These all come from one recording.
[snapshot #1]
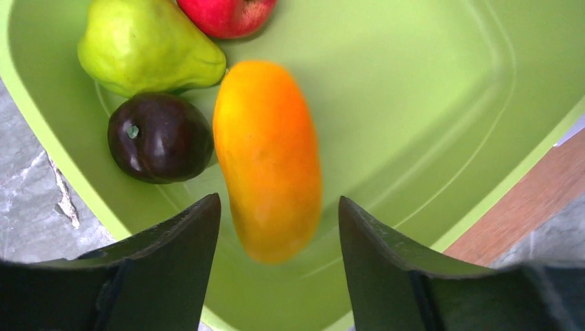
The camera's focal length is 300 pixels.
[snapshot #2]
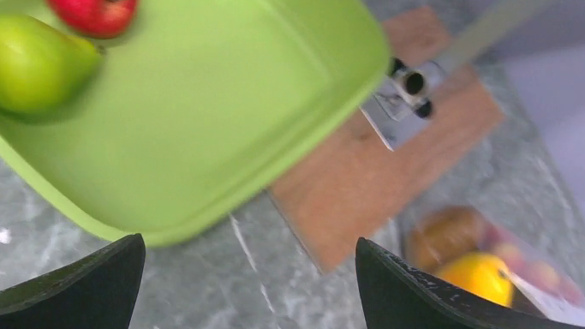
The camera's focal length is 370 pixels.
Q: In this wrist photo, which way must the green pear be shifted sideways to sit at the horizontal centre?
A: right
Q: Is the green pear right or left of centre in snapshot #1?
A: left
